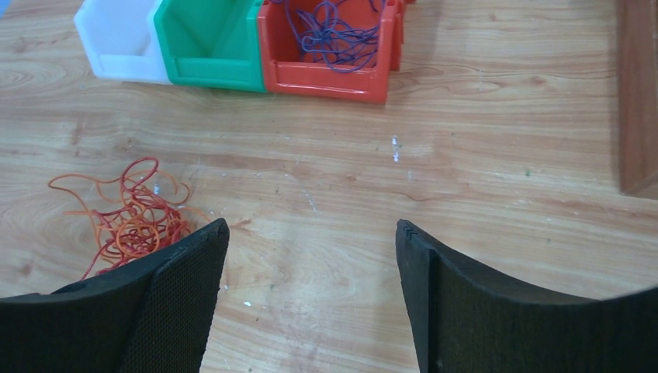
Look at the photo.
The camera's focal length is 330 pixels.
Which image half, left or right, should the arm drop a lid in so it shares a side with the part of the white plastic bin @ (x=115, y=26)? left
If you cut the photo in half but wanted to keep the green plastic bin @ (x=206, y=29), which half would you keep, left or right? left
